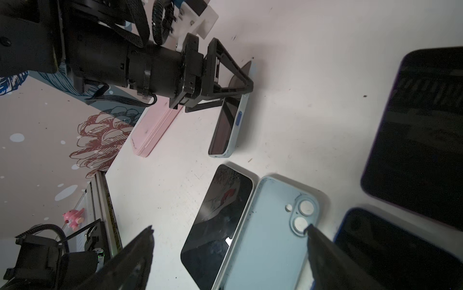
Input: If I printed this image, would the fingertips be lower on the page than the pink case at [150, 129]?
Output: Yes.
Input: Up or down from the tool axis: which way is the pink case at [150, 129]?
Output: The gripper should go down.
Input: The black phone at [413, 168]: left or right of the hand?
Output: Confirmed: right.
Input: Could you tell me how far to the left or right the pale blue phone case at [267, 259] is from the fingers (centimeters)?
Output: Maybe 4.1 centimeters right.
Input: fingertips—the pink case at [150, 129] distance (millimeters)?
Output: I estimate 360 millimeters.
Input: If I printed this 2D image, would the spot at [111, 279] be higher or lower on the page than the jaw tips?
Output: In the 2D image, the spot at [111, 279] appears lower than the jaw tips.
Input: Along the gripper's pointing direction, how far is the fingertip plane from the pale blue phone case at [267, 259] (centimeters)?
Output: Roughly 4.7 centimeters ahead of the tips.
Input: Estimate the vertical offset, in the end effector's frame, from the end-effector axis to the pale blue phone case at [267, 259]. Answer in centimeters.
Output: The gripper should go 10.3 centimeters down.
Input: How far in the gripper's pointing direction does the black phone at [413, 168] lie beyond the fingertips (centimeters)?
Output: About 5.4 centimeters along the axis.
